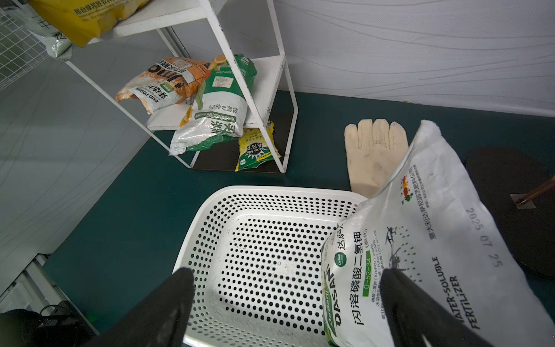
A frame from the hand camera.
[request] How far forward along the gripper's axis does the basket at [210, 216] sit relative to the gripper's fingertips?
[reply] 261 mm
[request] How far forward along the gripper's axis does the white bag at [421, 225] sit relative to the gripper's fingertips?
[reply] 76 mm
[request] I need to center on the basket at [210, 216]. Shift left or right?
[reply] Left
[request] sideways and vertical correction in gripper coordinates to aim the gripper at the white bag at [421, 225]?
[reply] Right 124 mm and down 33 mm
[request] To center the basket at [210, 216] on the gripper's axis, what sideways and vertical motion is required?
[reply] Left 155 mm and down 177 mm
